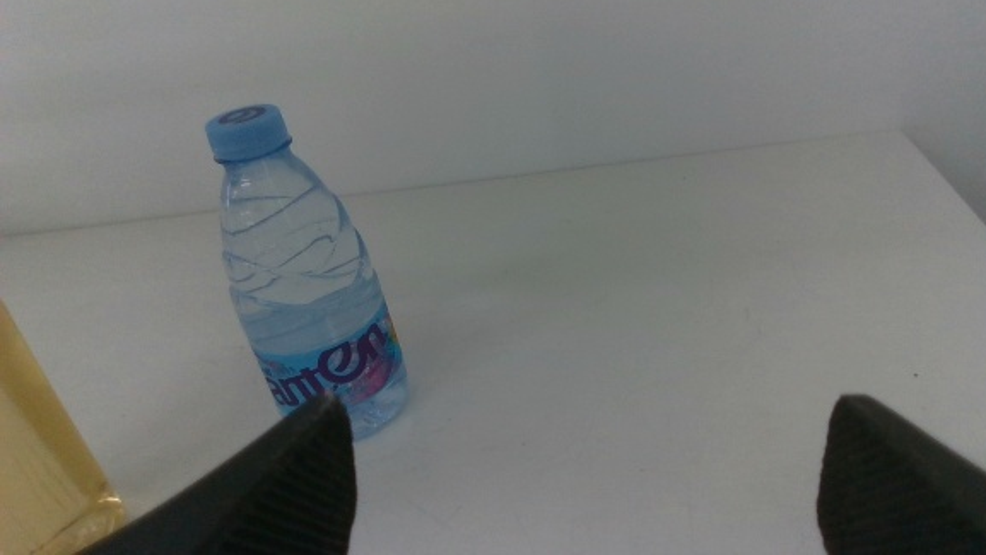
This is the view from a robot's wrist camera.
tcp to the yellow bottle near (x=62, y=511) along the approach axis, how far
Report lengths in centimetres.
17.6
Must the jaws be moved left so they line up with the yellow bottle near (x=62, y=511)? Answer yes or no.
yes
